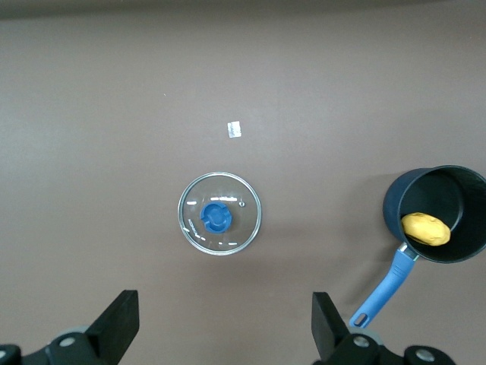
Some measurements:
Q: Does hugging the right side of the frame give less or more clearance from the potato than hugging the left side?
Options: less | more
A: less
Q: Would it be false to say the blue knob is to the right of the potato from the camera's view?
Options: no | yes
A: yes
